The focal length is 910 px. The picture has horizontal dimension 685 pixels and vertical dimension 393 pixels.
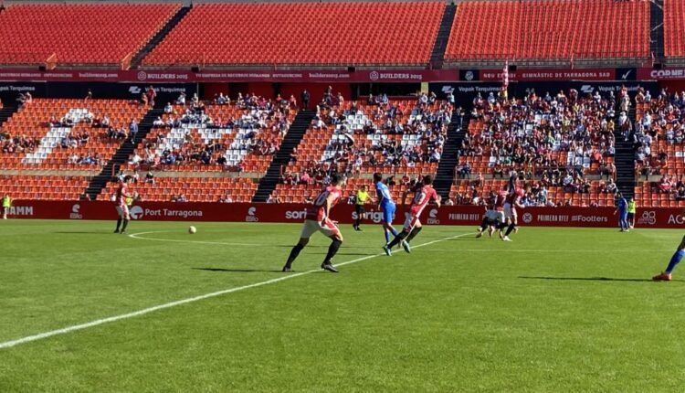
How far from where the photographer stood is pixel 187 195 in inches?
2232

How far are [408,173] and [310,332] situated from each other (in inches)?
1793

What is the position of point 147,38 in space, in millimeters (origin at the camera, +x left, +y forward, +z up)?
(15686, 73438, 12674)

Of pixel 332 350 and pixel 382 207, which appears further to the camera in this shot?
pixel 382 207

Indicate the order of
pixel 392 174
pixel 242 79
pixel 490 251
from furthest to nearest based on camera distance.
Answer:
pixel 242 79, pixel 392 174, pixel 490 251

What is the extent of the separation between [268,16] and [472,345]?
6861 cm

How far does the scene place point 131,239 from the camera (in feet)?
99.7

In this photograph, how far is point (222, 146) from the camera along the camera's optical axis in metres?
61.0

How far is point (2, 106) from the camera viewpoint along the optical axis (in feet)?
223

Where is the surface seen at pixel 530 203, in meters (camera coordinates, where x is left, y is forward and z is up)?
(-10.54, 51.25, -0.38)

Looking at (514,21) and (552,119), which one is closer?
(552,119)

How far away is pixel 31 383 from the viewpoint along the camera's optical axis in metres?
7.77

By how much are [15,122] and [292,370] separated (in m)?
61.4

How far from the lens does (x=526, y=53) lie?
6606 cm

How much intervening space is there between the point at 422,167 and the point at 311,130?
369 inches

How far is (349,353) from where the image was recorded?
9.34m

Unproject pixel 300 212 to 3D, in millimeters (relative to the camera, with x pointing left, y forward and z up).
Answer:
(2347, 51562, -903)

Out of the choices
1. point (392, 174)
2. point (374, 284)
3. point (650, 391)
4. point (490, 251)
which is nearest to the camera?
point (650, 391)

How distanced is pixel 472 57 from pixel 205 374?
59.7m

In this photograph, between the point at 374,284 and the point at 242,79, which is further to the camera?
the point at 242,79

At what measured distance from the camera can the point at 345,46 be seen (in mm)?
69688

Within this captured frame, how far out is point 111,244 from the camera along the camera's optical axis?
27516 mm

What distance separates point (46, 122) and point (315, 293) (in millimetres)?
54630
